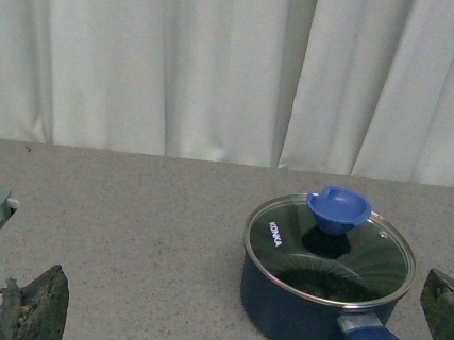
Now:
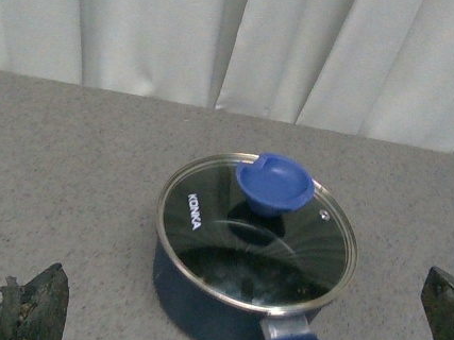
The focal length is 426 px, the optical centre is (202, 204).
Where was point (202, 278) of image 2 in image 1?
[284, 282]
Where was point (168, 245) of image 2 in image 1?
[255, 258]
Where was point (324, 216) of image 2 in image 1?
[383, 235]
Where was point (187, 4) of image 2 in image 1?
[251, 84]
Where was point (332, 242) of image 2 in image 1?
[392, 256]
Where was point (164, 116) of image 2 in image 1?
[235, 176]
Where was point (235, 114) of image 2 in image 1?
[296, 171]
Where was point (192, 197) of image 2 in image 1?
[272, 224]
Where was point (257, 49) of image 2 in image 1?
[311, 114]
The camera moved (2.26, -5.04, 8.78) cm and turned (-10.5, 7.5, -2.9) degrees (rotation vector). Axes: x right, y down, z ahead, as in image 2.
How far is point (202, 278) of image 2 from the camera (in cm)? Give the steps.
Match in image 1: (284, 282)
Lens distortion: small
With the camera's turn undone = (284, 282) rotated by (10.5, -7.5, 2.9) degrees = (224, 205)
Parallax in y = 205 - 278 = -73 px
Pixels from centre = 205 - 204 = 1 px
Depth = (focal length * move down - pixels from centre * move ahead) / parallax = (426 * (-5.04) - 1 * 8.78) / (-73) = (-2147.04 - 8.78) / (-73) = -2155.82 / (-73) = 29.5 cm
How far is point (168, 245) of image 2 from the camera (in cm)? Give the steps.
Match in image 1: (255, 258)
Lens distortion: small
With the camera's turn undone = (255, 258) rotated by (10.5, -7.5, 2.9) degrees = (198, 181)
Parallax in y = 181 - 245 = -64 px
Pixels from centre = 181 - 204 = -23 px
Depth = (focal length * move down - pixels from centre * move ahead) / parallax = (426 * (-5.04) - (-23) * 8.78) / (-64) = (-2147.04 - (-201.94)) / (-64) = -1945.1 / (-64) = 30.4 cm
